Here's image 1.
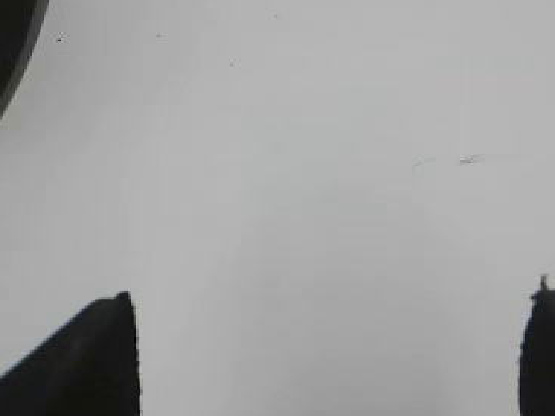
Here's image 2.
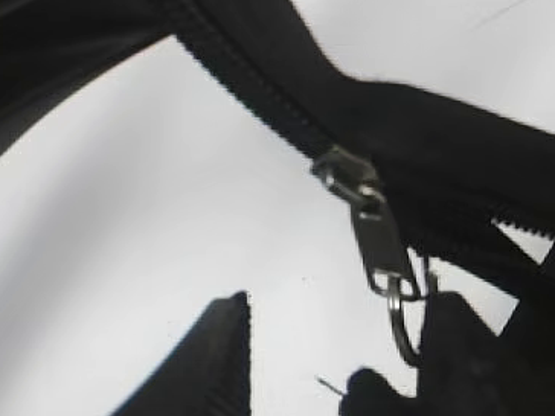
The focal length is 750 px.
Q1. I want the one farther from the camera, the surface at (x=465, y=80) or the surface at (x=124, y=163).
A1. The surface at (x=124, y=163) lies farther out.

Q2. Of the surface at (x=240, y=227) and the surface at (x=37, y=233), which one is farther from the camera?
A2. Farther: the surface at (x=37, y=233)

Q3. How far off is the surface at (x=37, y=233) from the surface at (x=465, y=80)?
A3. The distance is about 9.5 in.

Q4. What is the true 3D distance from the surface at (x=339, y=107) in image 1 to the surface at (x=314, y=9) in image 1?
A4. It's about 2.9 in.

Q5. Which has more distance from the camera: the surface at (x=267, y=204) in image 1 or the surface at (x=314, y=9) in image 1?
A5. It's the surface at (x=314, y=9) in image 1.

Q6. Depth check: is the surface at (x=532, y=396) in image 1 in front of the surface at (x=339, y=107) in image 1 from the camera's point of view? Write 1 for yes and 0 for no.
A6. 1

